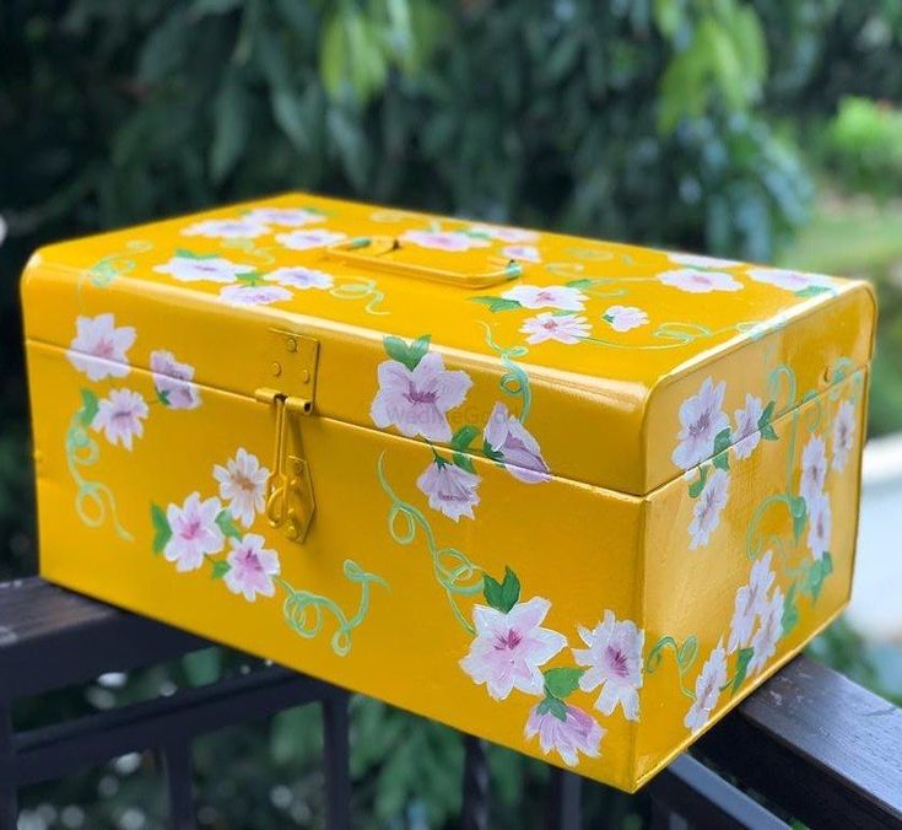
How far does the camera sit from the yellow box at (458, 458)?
The yellow box at (458, 458) sits about 102 cm away.
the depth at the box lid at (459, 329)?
It's roughly 102 cm from the lens.
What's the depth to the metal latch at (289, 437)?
About 107 cm from the camera.
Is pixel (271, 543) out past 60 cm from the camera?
Yes.
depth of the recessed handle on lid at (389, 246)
I'd estimate 115 cm.
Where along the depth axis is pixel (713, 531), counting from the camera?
Its depth is about 102 cm.
